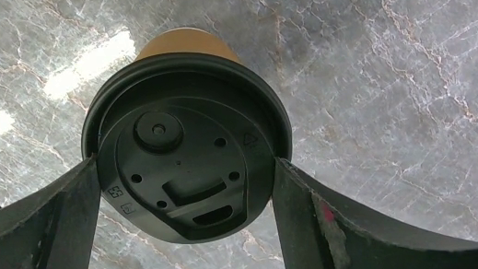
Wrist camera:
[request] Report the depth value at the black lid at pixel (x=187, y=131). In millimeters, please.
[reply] Around 133 mm.
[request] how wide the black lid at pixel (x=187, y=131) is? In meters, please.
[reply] Around 0.08 m.
